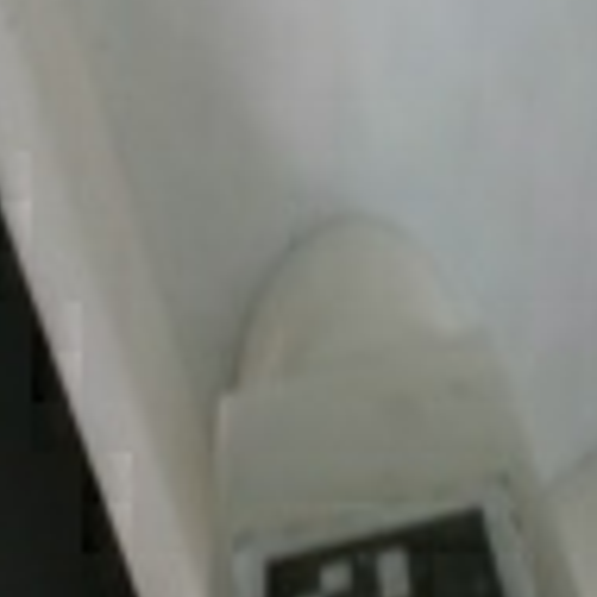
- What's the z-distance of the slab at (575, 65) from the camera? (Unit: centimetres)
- Depth: 13.5 cm.
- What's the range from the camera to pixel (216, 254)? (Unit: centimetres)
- It's about 13.7 cm away.
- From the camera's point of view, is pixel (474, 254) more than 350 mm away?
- No.
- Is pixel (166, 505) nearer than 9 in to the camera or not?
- Yes.
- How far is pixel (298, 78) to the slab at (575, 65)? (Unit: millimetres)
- My estimate is 37 mm.
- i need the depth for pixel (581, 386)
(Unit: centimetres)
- It's roughly 14.3 cm from the lens.
